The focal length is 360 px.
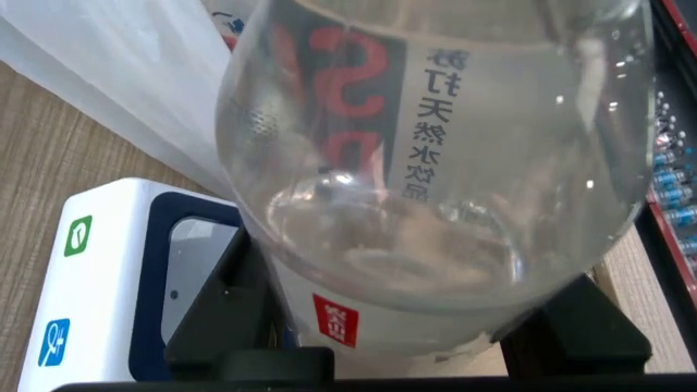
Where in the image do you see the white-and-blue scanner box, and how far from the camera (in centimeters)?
[109, 272], 15.1 centimeters

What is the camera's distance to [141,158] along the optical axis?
223mm

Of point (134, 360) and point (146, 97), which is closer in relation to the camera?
point (134, 360)

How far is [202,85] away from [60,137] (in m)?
0.089

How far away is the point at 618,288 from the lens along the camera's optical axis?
244mm

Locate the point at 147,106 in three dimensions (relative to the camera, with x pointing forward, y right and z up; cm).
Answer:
(18.8, -10.6, 4.7)

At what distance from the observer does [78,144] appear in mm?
197

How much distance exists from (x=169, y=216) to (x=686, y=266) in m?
1.910

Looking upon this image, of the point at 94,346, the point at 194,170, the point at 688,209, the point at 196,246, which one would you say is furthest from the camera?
the point at 688,209

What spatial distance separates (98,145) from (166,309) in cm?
11.3

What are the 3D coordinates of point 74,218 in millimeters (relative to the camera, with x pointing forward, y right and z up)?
(171, -133, -11)

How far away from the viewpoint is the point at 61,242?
0.170 meters

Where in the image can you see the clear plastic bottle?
(436,163)

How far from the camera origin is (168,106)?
7.33 inches

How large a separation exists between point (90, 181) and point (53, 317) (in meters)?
0.077

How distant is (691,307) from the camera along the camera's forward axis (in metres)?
1.409

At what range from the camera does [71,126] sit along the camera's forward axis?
0.196 meters

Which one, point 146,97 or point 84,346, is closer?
point 84,346

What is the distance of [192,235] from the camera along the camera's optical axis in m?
0.179
